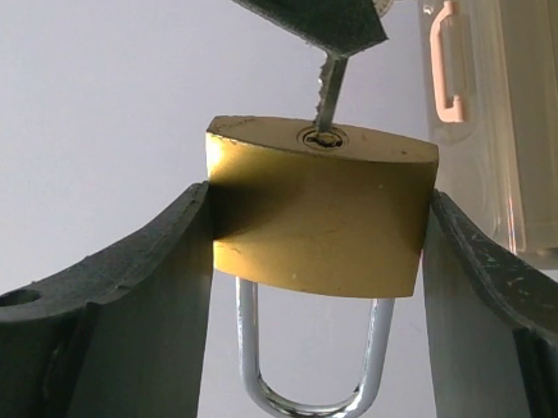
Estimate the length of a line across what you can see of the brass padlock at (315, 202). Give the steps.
True span ≈ 4.1 cm
Edges: (304, 291), (324, 133)
Span in pixels = √((324 − 304)² + (291 − 133)²) = 159 px
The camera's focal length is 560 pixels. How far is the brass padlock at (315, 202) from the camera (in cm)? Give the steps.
Depth = focal length × true span ÷ span in pixels = 560 × 4.1 ÷ 159 = 14.4 cm
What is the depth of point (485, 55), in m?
0.495
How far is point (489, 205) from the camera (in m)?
0.492
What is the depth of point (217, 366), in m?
0.684
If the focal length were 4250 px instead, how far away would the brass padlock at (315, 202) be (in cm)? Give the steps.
Depth = focal length × true span ÷ span in pixels = 4250 × 4.1 ÷ 159 = 109.6 cm
